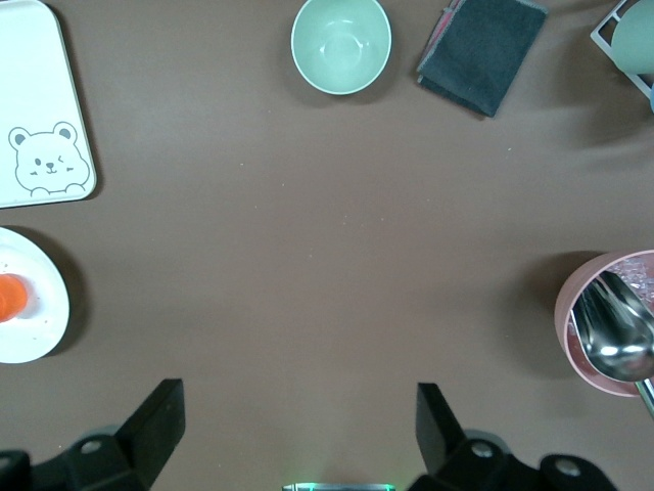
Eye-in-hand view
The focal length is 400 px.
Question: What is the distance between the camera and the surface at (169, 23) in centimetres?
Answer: From the viewpoint of this photo, the surface at (169, 23) is 53 cm away.

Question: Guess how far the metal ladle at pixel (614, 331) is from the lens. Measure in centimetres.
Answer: The depth at the metal ladle at pixel (614, 331) is 52 cm.

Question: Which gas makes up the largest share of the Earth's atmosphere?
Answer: Nitrogen

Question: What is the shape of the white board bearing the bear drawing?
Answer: The visible part of the board is rectangular with rounded corners.

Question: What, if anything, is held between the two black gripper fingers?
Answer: The gripper does not appear to be holding anything between its fingers.

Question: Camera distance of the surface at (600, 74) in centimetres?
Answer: In camera coordinates, the surface at (600, 74) has a depth of 51 cm.

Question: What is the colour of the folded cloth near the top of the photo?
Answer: The folded cloth is mainly dark blue-grey.

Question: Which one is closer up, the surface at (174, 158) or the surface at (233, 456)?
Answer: Looking at the surface at (174, 158) and the surface at (233, 456), the camera sits closer to the surface at (174, 158).

